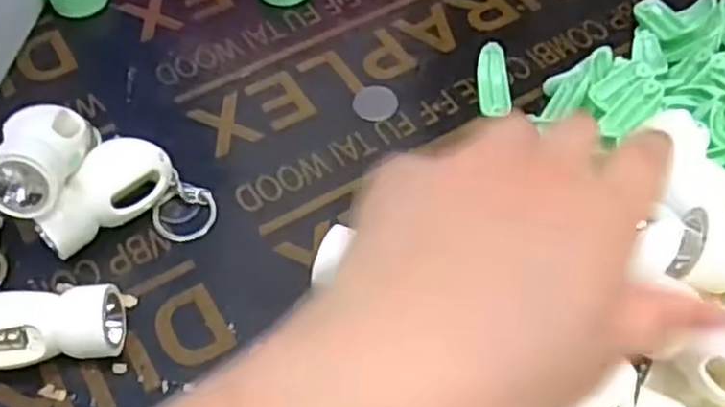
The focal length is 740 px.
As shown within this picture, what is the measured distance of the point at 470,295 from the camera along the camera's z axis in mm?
184

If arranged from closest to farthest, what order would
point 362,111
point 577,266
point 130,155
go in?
point 577,266 → point 130,155 → point 362,111

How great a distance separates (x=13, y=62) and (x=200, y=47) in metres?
0.102

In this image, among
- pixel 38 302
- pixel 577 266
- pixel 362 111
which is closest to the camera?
pixel 577 266

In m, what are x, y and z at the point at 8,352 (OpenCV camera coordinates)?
(-0.143, 0.060, 0.291)

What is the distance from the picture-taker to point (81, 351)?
0.951ft

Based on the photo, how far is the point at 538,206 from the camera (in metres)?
0.197

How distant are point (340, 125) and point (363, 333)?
0.213 metres

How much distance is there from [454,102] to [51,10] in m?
0.240

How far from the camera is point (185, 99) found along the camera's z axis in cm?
39.4

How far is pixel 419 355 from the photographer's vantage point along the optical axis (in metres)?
0.178

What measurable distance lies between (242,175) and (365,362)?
20.1cm

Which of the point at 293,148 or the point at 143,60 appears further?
the point at 143,60

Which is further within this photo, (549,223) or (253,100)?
(253,100)

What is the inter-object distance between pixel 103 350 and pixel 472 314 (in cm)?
17.6

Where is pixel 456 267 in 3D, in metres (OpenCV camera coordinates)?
(0.024, 0.017, 0.187)

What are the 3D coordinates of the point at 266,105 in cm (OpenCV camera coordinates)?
(-5.0, -5.0, 38.9)

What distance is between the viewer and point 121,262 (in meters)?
0.335

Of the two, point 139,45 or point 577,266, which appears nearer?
point 577,266

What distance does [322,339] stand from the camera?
18.4 cm

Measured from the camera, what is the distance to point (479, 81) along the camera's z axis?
0.390 m

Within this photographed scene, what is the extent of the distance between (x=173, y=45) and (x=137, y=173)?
11.0 centimetres

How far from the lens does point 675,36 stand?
15.21 inches
